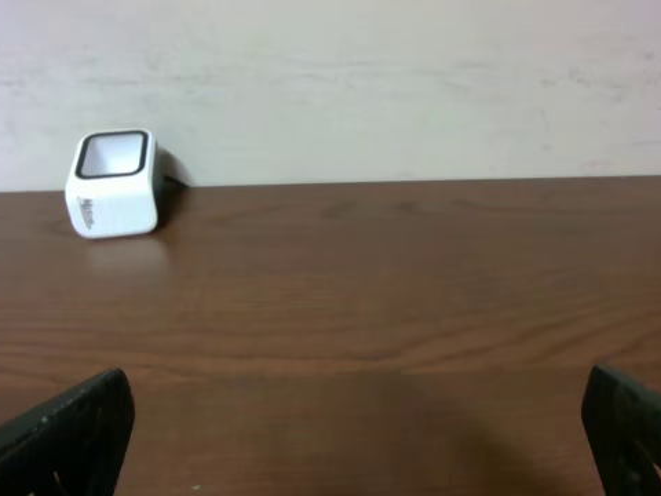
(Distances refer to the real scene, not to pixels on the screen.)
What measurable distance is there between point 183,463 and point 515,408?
20.8cm

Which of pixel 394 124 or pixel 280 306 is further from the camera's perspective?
pixel 394 124

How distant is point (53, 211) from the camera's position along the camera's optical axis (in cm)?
56.0

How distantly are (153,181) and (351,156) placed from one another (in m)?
0.239

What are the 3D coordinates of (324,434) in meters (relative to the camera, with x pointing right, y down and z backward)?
(-0.003, 0.115, -0.276)

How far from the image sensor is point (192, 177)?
1.960 ft

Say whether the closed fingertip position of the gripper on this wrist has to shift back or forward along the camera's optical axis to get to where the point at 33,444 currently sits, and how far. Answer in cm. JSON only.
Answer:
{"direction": "back", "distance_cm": 2.5}

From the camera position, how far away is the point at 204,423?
0.947 feet

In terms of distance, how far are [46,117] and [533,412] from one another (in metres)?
0.617

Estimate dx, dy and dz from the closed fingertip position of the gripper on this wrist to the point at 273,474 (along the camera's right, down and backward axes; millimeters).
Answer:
(-37, 95, -161)

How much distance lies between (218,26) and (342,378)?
0.411 meters

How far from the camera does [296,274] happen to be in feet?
1.391

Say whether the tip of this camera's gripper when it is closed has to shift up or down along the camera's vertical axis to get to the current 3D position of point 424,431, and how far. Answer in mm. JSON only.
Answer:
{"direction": "down", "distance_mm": 79}

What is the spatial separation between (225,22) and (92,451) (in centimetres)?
51.5

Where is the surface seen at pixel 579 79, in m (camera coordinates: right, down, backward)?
(0.299, -0.203, -0.518)

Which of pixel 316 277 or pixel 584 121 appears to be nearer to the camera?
pixel 316 277

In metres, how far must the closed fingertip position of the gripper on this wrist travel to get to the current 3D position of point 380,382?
0.223

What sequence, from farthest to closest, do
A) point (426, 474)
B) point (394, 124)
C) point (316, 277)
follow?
1. point (394, 124)
2. point (316, 277)
3. point (426, 474)

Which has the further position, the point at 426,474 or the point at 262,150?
the point at 262,150

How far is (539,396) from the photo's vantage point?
289mm

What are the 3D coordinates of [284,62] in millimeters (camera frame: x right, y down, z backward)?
(-53, -215, -521)

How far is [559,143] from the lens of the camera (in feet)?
1.832

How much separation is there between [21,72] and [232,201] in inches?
11.18

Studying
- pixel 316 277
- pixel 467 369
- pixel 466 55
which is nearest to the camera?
pixel 467 369

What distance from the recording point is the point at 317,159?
57.9 cm

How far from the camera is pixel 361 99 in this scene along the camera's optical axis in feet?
1.769

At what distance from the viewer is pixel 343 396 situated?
0.300m
